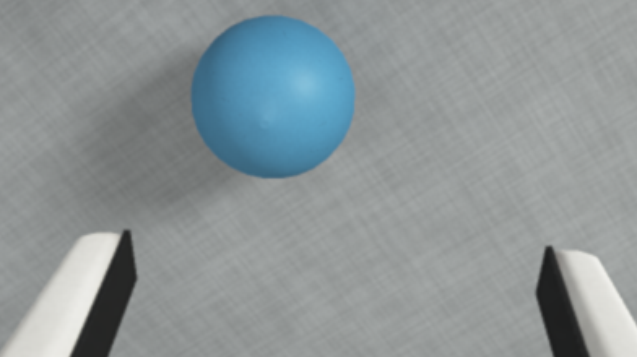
In the photo, the ball @ column 272, row 96 is found to the left of the gripper.
